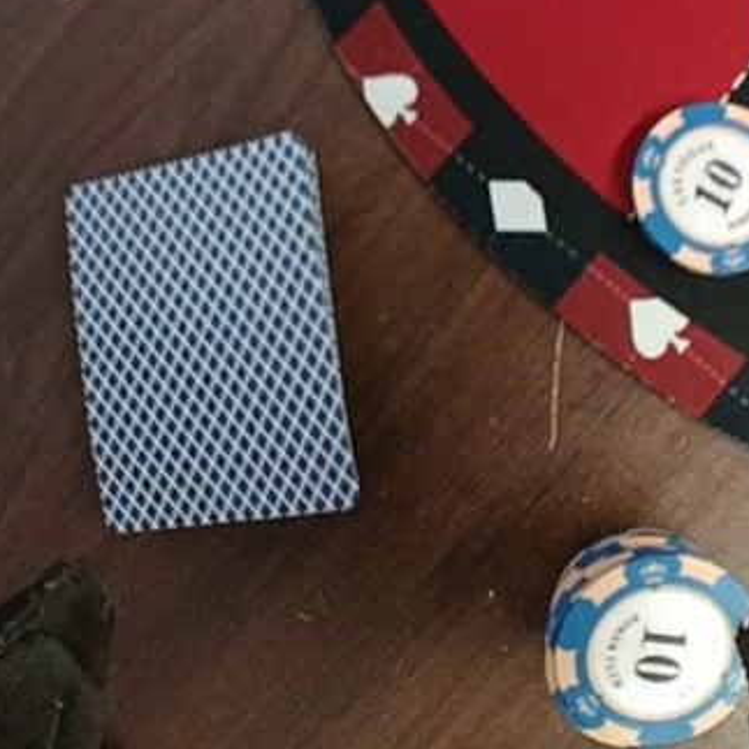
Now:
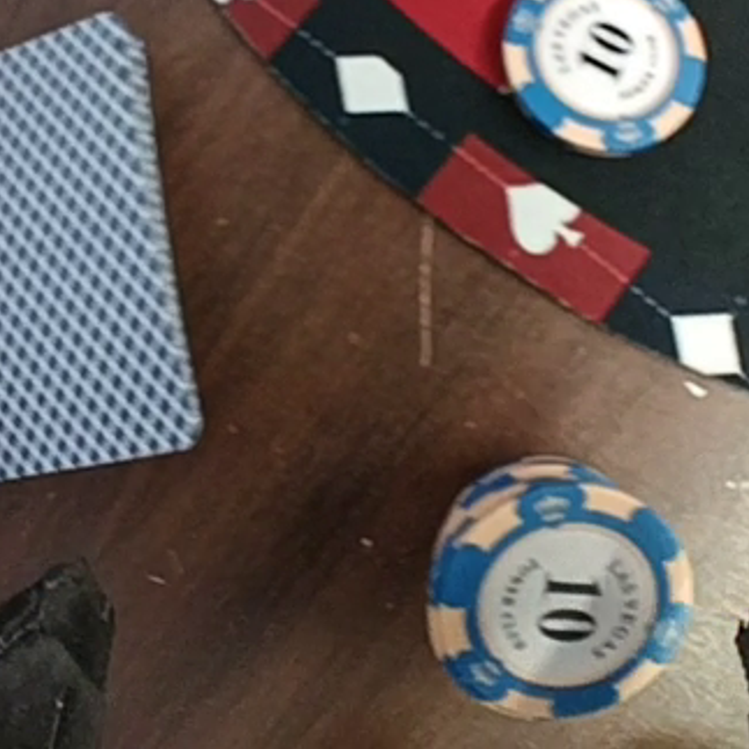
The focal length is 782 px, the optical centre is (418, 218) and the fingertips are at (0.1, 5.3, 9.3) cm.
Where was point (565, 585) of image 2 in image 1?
[659, 636]
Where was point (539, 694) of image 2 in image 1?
[630, 725]
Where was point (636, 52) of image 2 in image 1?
[743, 186]
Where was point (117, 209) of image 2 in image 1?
[296, 305]
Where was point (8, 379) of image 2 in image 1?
[190, 440]
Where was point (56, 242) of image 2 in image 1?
[241, 328]
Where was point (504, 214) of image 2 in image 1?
[625, 323]
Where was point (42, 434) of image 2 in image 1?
[219, 490]
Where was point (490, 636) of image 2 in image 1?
[594, 675]
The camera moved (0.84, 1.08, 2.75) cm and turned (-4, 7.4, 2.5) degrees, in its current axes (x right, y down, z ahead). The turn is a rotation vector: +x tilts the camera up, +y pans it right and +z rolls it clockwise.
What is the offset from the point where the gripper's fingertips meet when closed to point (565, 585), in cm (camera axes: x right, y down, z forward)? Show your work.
Match in image 1: (659, 636)
Lens distortion: too large to triangulate
Estimated depth: about 11.1 cm
Right of the camera: about 2.3 cm
Down from the camera: about 5.7 cm
From the fingertips = (right, down, depth) - fingertips = (2.3, 5.7, 11.1) - (0.1, 5.3, 9.3) = (2.2, 0.4, 1.8) cm
Would the fingertips close on that exact spot? maybe
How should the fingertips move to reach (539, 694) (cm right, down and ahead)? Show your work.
Match in image 1: (630, 725)
Lens distortion: too large to triangulate
Estimated depth: about 10.8 cm
Right of the camera: about 1.9 cm
Down from the camera: about 7.6 cm
From the fingertips = (right, down, depth) - fingertips = (1.9, 7.6, 10.8) - (0.1, 5.3, 9.3) = (1.8, 2.3, 1.5) cm
Would the fingertips close on that exact spot? no
